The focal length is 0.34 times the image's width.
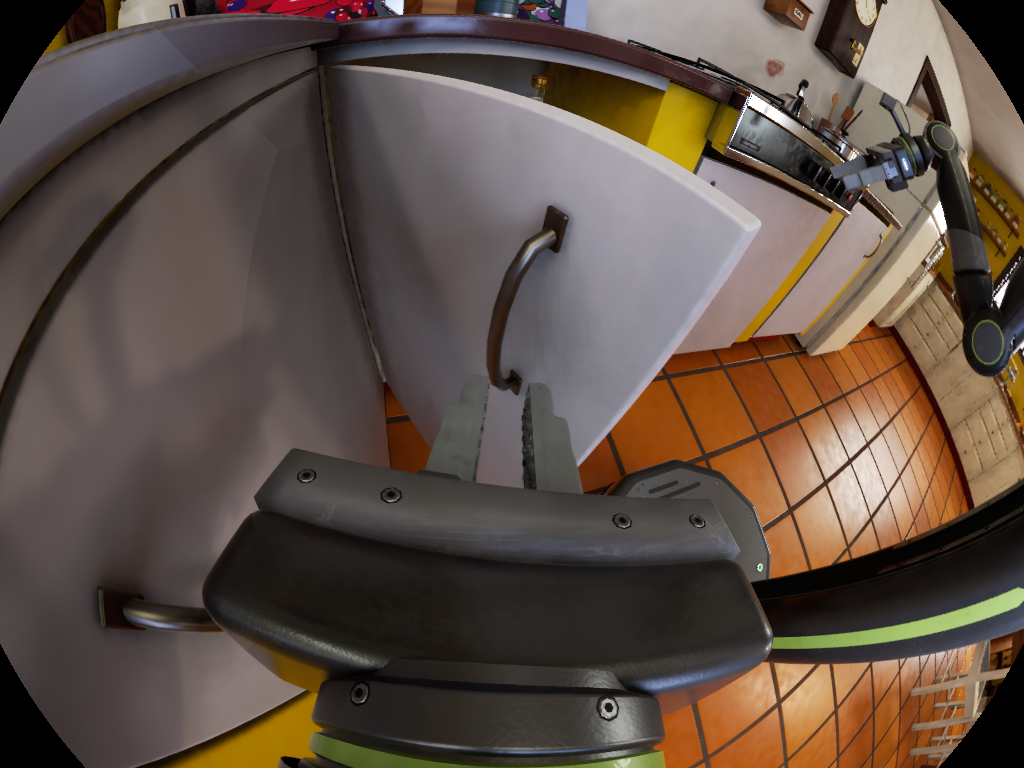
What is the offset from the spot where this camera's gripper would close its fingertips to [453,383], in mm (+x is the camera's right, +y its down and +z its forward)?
(-59, -7, 200)

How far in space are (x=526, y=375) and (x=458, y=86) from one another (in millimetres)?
181

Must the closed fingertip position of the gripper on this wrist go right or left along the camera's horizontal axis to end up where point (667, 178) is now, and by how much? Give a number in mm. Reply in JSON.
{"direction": "right", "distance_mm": 52}

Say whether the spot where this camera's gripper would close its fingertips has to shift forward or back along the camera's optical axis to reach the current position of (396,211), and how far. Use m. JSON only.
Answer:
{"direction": "forward", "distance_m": 0.106}

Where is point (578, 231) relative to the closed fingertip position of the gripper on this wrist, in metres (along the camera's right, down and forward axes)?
(0.030, -0.069, -0.032)

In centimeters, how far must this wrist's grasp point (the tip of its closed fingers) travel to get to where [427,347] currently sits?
23.9

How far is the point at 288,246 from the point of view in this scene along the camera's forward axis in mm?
231

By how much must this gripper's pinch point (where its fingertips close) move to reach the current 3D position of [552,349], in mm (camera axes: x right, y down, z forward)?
(25, -25, 26)

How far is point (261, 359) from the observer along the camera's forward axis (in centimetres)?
18.0

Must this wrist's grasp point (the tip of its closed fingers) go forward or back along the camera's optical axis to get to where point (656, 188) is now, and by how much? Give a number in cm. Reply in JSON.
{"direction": "back", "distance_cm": 7.0}

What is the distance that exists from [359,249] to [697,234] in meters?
0.468

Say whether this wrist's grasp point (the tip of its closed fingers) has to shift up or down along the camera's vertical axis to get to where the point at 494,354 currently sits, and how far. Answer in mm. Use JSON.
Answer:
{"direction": "up", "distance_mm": 22}

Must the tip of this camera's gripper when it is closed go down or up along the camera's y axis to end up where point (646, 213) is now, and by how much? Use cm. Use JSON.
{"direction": "up", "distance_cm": 6.5}

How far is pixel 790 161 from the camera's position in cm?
41.3

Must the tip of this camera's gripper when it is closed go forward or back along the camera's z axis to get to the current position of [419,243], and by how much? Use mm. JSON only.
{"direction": "forward", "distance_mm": 99}

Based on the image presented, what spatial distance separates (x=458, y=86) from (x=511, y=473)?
0.336m

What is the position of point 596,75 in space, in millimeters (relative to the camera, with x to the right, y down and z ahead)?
(171, -624, 488)

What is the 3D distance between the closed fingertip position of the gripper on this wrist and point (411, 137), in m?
0.191

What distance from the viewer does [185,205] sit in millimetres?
90

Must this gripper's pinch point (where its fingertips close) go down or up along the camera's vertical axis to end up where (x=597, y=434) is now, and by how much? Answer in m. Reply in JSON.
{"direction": "down", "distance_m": 0.023}
